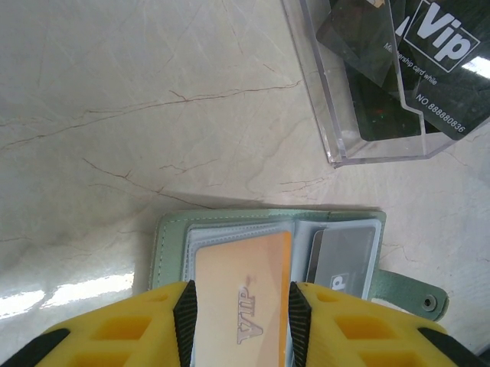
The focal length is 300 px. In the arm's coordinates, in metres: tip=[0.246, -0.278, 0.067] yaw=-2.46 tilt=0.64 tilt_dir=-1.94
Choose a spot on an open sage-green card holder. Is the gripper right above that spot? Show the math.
Open sage-green card holder: at (172, 237)
Where the gripper would land: (192, 257)
Gap right in the image ≈ -0.007 m
Gap up in the image ≈ 0.009 m
Image right, in the arm's axes = (cos(yaw), sin(yaw)) = (cos(-2.46), sin(-2.46)) = (-0.777, -0.630)
Image up, in the arm's axes = (-sin(yaw), cos(yaw)) = (0.630, -0.777)
Move = gap right · image right + gap up · image up = -0.007 · (-0.777, -0.630) + 0.009 · (0.630, -0.777) = (0.011, -0.003) m
New position = tip + move = (0.246, -0.278) + (0.011, -0.003) = (0.257, -0.281) m
Distance to move = √(0.011² + (-0.003)²) = 0.011 m
Lined up (within 0.02 m)? 0.011 < 0.02, so yes
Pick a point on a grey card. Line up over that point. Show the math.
Grey card: at (342, 256)
Where the gripper would land: (192, 257)
Gap right in the image ≈ 0.092 m
Gap up in the image ≈ -0.020 m
Image right, in the arm's axes = (cos(yaw), sin(yaw)) = (cos(-2.46), sin(-2.46)) = (-0.777, -0.630)
Image up, in the arm's axes = (-sin(yaw), cos(yaw)) = (0.630, -0.777)
Move = gap right · image right + gap up · image up = 0.092 · (-0.777, -0.630) + (-0.020) · (0.630, -0.777) = (-0.084, -0.042) m
New position = tip + move = (0.246, -0.278) + (-0.084, -0.042) = (0.162, -0.320) m
Distance to move = √((-0.084)² + (-0.042)²) = 0.094 m
Lined up already (within 0.02 m)? 0.094 ≥ 0.02, so no
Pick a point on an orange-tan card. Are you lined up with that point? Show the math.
Orange-tan card: at (241, 260)
Where the gripper would land: (192, 257)
Gap right in the image ≈ 0.025 m
Gap up in the image ≈ -0.007 m
Image right, in the arm's axes = (cos(yaw), sin(yaw)) = (cos(-2.46), sin(-2.46)) = (-0.777, -0.630)
Image up, in the arm's axes = (-sin(yaw), cos(yaw)) = (0.630, -0.777)
Move = gap right · image right + gap up · image up = 0.025 · (-0.777, -0.630) + (-0.007) · (0.630, -0.777) = (-0.024, -0.010) m
New position = tip + move = (0.246, -0.278) + (-0.024, -0.010) = (0.222, -0.288) m
Distance to move = √((-0.024)² + (-0.010)²) = 0.026 m
Lined up (within 0.02 m)? 0.026 ≥ 0.02, so no
